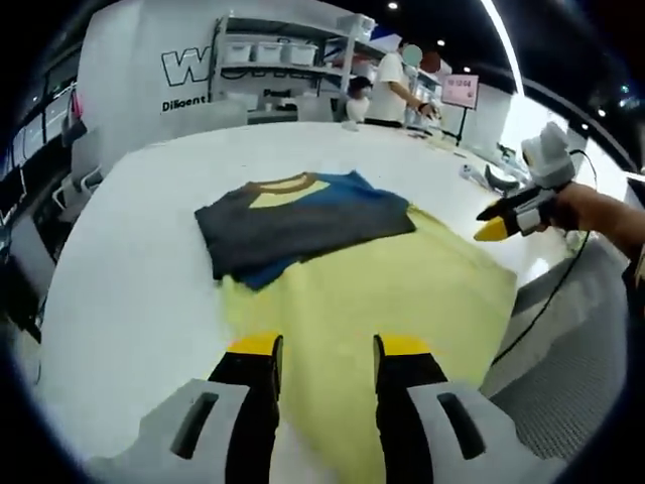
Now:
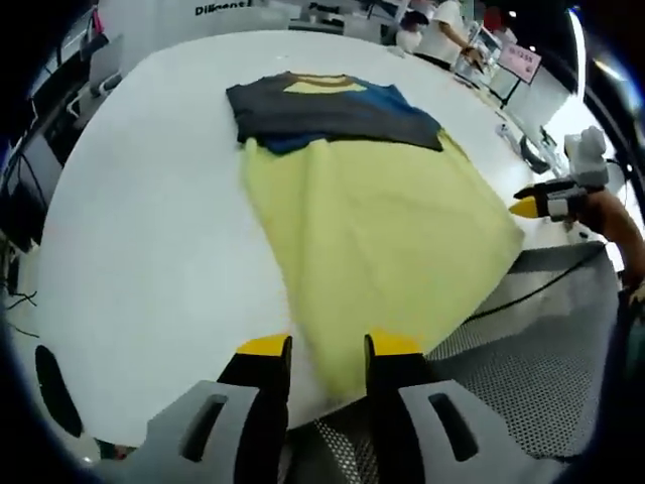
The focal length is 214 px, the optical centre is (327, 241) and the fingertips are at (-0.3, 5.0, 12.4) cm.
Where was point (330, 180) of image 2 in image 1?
[311, 307]
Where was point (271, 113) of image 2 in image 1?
[241, 239]
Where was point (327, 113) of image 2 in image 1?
[295, 228]
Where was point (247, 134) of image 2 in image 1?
[222, 271]
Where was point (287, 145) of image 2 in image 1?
[263, 277]
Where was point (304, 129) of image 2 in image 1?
[276, 255]
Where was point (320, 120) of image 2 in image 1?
[290, 239]
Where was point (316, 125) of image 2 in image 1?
[288, 247]
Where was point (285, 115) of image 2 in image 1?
[255, 240]
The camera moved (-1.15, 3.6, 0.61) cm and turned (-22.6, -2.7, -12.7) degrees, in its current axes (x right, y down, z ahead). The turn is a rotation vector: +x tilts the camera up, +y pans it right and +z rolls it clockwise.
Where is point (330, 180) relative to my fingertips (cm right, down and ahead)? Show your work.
Same point in image 1: (311, 307)
Lens distortion: too large to triangulate
Depth ≈ 18.9 cm
Right of the camera = (x - centre x) × depth / focal length = (330 - 327) × 18.9 / 214 = 0.3 cm
Down from the camera = (y - centre y) × depth / focal length = (180 - 241) × 18.9 / 214 = -5.4 cm
Offset = (right, down, depth) - fingertips = (0.3, -5.4, 18.9) - (-0.3, 5.0, 12.4) = (0.6, -10.4, 6.5) cm
Between the fingers? no
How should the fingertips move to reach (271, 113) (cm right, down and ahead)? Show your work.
Same point in image 1: (241, 239)
Lens distortion: too large to triangulate
Depth ≈ 20.8 cm
Right of the camera ≈ -6.4 cm
Down from the camera ≈ -14.7 cm
Offset = (right, down, depth) - fingertips = (-6.4, -14.7, 20.8) - (-0.3, 5.0, 12.4) = (-6.1, -19.7, 8.4) cm
Between the fingers? no
